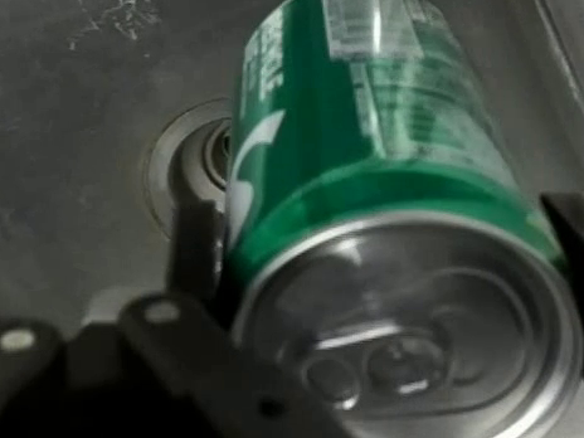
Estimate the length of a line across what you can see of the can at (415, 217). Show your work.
True span ≈ 4.7 cm
Edges: (240, 304), (511, 171)
Span in pixels = √((511 − 240)² + (304 − 171)²) = 302 px
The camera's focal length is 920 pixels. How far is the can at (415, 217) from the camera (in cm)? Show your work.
Depth = focal length × true span / span in pixels = 920 × 4.7 / 302 = 14.3 cm
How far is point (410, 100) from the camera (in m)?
0.15
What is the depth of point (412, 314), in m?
0.14
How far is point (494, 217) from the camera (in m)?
0.13
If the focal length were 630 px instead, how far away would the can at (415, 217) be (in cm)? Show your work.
Depth = focal length × true span / span in pixels = 630 × 4.7 / 302 = 9.8 cm
